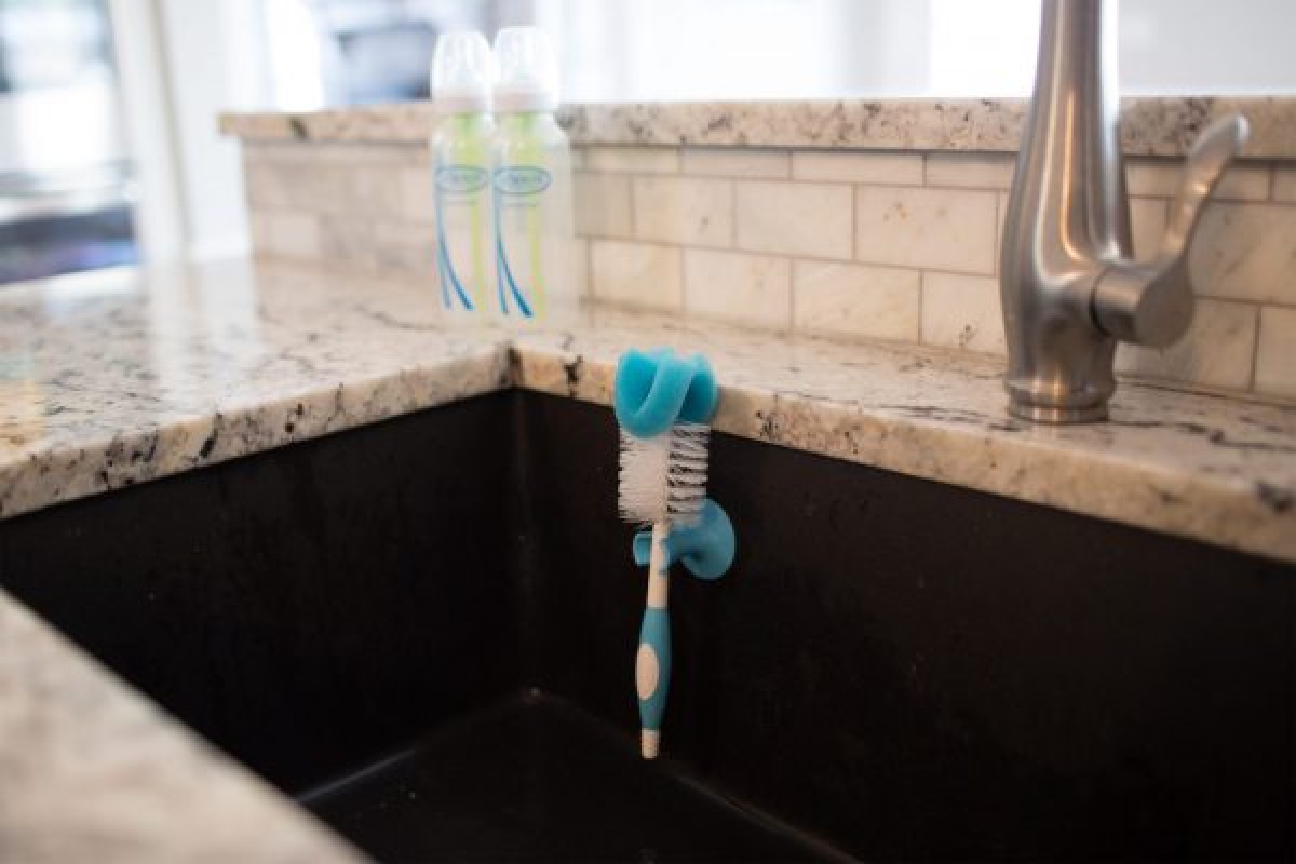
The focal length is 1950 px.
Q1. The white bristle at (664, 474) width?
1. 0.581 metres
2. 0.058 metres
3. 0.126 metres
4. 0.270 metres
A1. 2. 0.058 metres

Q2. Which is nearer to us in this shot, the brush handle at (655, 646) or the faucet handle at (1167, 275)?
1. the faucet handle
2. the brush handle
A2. 1. the faucet handle

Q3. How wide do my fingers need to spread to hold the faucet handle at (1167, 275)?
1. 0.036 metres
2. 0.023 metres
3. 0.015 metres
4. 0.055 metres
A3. 1. 0.036 metres

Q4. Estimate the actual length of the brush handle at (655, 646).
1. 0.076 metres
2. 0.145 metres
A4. 2. 0.145 metres

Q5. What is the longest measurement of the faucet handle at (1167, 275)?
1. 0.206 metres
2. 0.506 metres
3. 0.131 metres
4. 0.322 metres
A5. 3. 0.131 metres

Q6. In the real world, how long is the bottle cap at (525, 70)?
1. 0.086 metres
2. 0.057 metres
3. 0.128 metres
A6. 2. 0.057 metres

